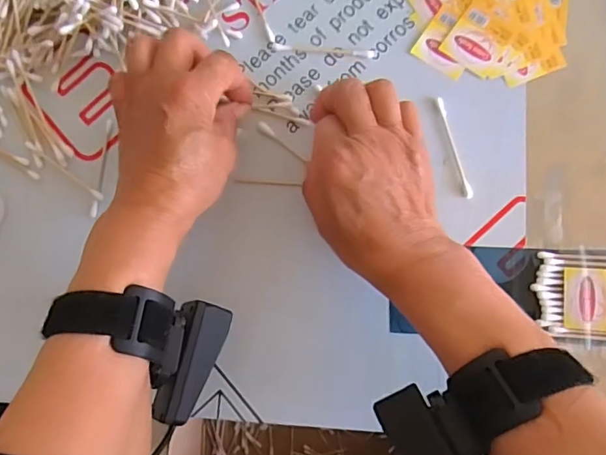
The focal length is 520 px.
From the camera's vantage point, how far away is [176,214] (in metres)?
0.291

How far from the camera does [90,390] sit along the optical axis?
23.7 cm

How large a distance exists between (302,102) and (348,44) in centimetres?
5.4

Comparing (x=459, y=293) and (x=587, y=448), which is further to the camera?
(x=459, y=293)

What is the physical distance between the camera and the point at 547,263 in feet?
1.118

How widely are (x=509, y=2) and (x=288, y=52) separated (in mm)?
160

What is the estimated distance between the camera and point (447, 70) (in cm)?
36.6

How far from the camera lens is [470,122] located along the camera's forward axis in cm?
36.0

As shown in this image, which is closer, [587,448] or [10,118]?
[587,448]

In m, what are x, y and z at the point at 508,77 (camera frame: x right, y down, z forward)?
(0.144, -0.106, 0.363)

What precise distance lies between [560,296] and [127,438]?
0.892 feet

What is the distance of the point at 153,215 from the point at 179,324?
6.5 centimetres

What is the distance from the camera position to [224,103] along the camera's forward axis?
352 millimetres

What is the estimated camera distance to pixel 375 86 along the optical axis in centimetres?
31.9

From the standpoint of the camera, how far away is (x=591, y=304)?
0.330 meters

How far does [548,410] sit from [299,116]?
0.242 meters

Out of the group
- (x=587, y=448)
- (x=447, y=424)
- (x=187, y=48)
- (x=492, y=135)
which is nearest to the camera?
(x=587, y=448)

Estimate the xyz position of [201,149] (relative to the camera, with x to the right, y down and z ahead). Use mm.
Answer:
(-59, -45, 297)

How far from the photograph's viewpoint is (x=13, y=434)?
222 mm

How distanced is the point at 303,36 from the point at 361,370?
0.798 feet

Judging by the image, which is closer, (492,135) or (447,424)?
(447,424)

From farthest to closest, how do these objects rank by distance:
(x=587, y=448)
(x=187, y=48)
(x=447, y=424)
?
(x=187, y=48)
(x=447, y=424)
(x=587, y=448)

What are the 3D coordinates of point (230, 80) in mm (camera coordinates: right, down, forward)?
(-45, -93, 325)
